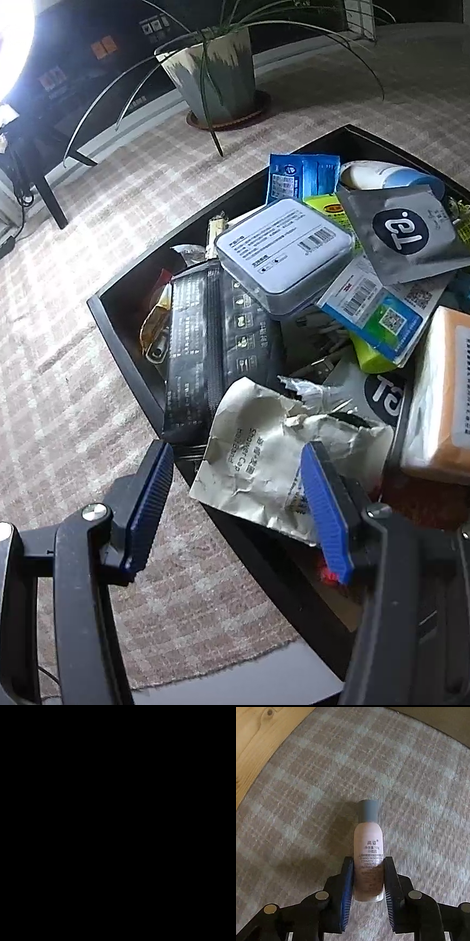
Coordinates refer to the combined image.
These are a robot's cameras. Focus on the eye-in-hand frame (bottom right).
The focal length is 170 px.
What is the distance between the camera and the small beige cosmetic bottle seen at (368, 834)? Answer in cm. around 11.2 cm
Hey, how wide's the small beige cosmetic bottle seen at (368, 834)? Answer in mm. around 20 mm
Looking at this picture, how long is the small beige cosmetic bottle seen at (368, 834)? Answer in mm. around 70 mm
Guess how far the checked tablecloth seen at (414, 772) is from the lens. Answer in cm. around 13.4 cm
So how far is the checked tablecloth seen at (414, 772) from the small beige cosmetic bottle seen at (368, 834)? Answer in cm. around 6.4 cm
